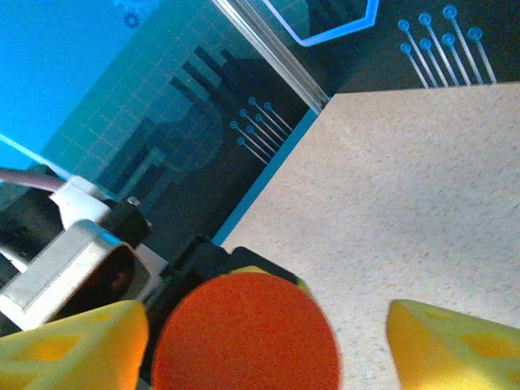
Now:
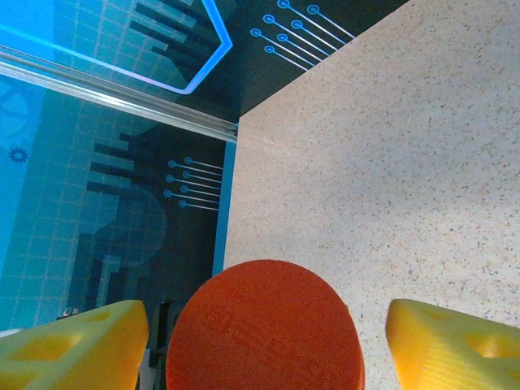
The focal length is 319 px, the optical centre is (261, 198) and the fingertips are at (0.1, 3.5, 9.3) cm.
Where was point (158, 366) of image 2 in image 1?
[167, 279]
